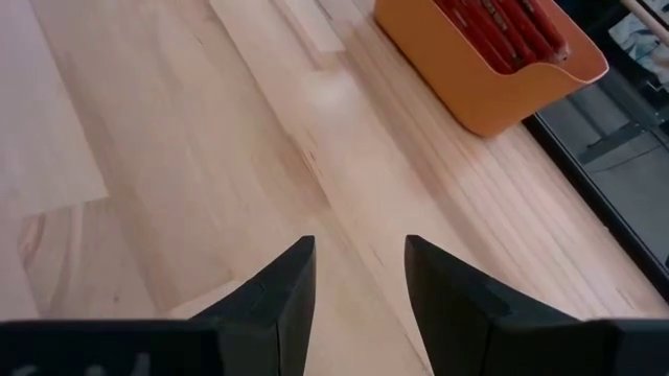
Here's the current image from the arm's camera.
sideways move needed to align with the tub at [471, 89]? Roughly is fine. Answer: That's 15 cm to the right.
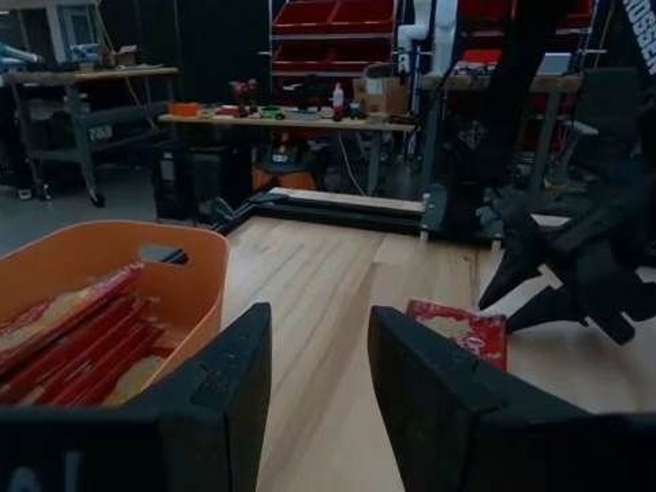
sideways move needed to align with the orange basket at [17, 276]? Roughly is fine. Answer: That's 25 cm to the left.
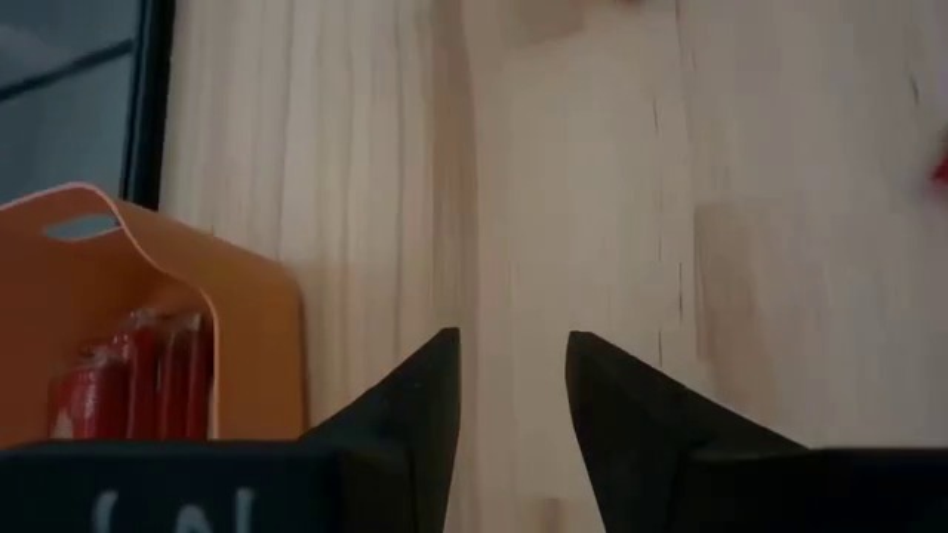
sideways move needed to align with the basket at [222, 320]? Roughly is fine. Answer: That's 13 cm to the left.
